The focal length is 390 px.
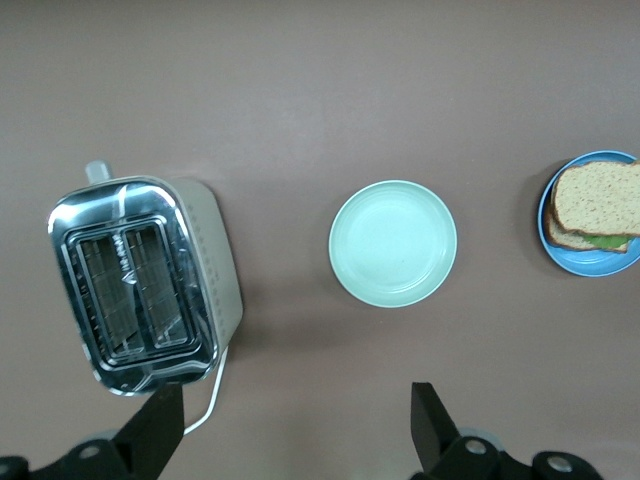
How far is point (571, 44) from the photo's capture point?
583 mm

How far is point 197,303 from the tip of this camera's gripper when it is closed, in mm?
305

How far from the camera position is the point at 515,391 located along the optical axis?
0.67 m

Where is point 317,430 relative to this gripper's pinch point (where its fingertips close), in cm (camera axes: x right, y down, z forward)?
(0.1, 25.9, 50.1)

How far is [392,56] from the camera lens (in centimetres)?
57.7

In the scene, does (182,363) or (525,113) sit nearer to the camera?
(182,363)

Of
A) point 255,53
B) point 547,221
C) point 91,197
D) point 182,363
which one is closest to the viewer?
point 91,197

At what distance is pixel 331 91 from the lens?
1.910 feet

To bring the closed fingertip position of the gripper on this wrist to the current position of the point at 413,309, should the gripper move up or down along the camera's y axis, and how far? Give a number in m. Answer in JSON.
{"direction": "down", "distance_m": 0.045}

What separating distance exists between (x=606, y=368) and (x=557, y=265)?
0.21m

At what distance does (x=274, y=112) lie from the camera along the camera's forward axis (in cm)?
58.4

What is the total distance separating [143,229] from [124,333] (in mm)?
128

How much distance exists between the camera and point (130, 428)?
11.7 centimetres

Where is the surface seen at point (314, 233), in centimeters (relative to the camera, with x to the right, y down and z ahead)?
(-1.4, -1.7, 61.3)

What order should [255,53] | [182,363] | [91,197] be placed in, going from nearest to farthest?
[91,197], [182,363], [255,53]

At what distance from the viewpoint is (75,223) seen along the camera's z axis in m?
0.42

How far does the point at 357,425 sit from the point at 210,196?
1.493 ft

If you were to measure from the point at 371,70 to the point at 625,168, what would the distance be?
1.338 ft

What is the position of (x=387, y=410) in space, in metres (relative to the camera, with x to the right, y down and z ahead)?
(0.111, 0.286, 0.664)

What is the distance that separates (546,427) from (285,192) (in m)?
0.61

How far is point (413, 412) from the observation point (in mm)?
146

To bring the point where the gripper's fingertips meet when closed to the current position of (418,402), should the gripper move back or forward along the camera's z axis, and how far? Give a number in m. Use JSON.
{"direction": "back", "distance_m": 0.026}

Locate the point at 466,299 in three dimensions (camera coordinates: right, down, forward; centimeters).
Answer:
(23.7, 9.1, 63.8)

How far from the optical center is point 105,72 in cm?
56.7

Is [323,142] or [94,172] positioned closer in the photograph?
[94,172]

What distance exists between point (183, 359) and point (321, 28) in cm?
49.4

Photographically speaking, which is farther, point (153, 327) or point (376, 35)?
point (376, 35)
